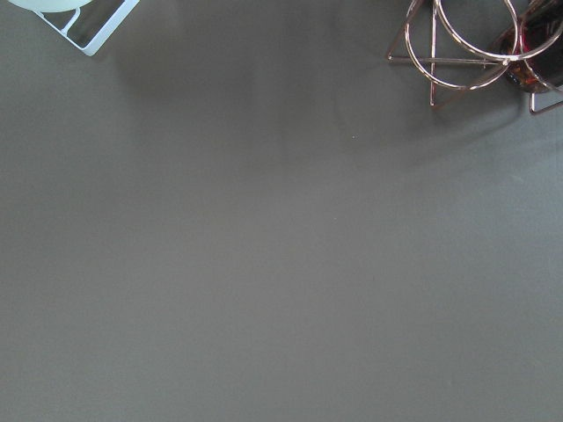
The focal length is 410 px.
Q: Quick one: depth of the point at (480,339)?
A: 36.2 centimeters
Q: What's the depth of the point at (34,32) in this frame?
A: 36.1 centimeters
Q: How far back from the lens is the point at (148,160)?
A: 36.2 centimeters
Q: i need the depth for the point at (279,203)
A: 36.3 centimeters
Q: what depth is the point at (370,365) at
A: 36.0 centimeters
Q: Is it more than 30 centimeters from the camera to the point at (456,93)?
A: yep
